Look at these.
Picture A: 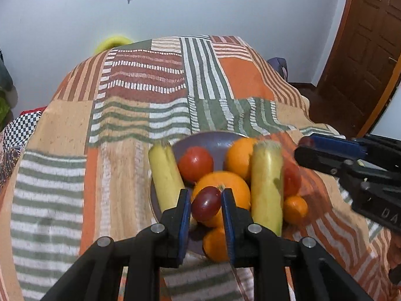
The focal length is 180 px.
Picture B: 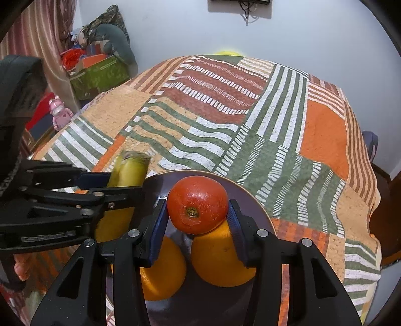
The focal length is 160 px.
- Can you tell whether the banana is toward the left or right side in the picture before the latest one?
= right
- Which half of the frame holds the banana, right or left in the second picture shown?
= left
